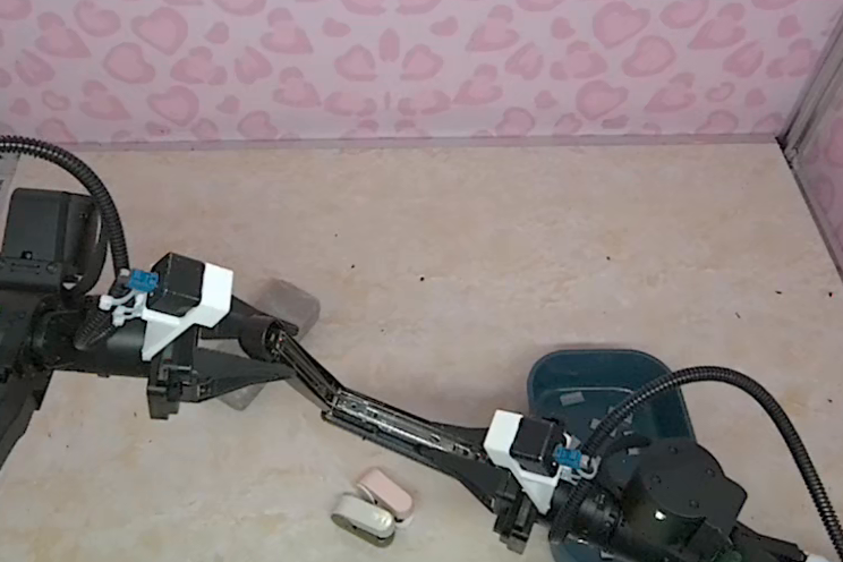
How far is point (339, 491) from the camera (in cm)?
90.5
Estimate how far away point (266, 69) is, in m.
1.169
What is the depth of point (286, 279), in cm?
107.4
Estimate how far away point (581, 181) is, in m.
1.201
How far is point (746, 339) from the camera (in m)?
1.030
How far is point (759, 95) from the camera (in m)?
1.215
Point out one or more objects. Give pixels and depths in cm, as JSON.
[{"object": "pink mini stapler", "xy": [382, 488], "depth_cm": 87.7}, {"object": "white mini stapler", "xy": [357, 516], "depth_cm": 86.4}]
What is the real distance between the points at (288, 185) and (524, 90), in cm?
36.1
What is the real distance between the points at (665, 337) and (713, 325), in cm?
6.5
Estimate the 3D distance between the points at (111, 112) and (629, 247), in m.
0.747
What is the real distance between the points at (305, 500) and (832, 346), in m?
0.664
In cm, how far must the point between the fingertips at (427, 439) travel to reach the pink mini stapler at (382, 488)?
20.5
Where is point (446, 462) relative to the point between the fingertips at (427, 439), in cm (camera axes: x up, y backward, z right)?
-1.8, 0.6, 1.5
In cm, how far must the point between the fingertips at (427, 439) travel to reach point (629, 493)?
16.7
